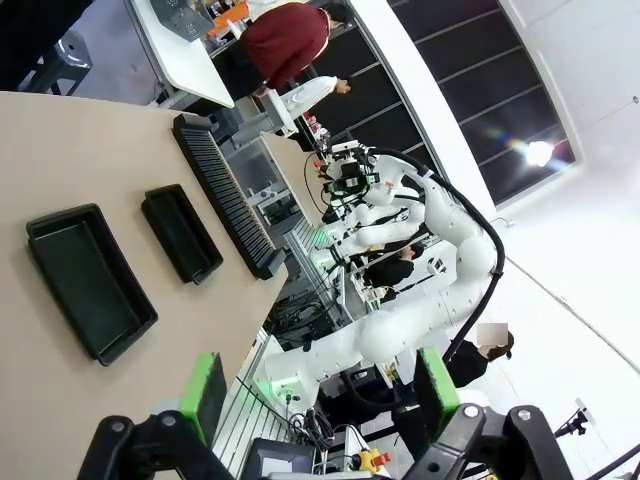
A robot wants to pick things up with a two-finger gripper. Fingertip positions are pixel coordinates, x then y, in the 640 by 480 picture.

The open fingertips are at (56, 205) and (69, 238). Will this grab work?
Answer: Yes

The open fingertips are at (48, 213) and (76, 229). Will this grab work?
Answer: No

